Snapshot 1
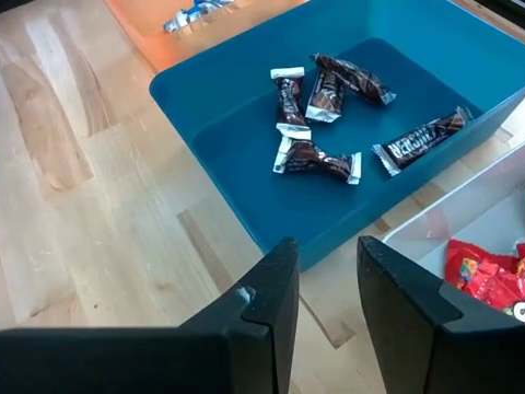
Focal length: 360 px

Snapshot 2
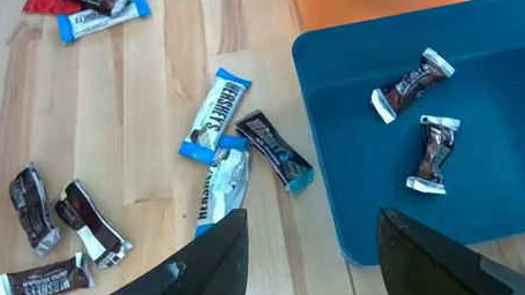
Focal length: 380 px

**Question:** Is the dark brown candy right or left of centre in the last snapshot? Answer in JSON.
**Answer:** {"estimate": "left"}

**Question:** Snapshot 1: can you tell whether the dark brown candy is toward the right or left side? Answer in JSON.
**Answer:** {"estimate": "right"}

